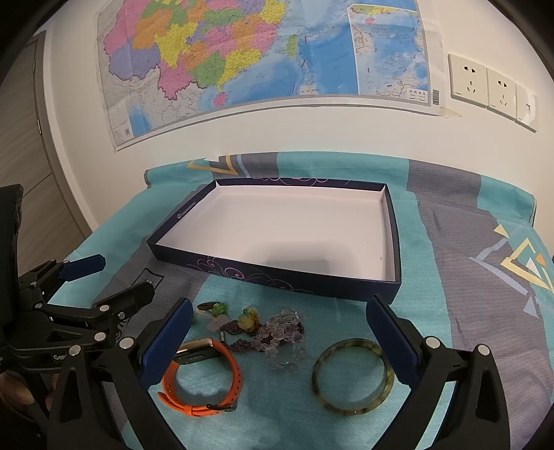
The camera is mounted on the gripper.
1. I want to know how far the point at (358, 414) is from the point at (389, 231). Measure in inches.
7.6
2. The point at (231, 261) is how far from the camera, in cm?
19.8
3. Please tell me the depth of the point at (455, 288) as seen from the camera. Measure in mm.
157
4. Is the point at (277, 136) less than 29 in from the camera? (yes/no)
yes
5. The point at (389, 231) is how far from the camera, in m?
0.223
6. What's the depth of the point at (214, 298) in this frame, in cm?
20.3
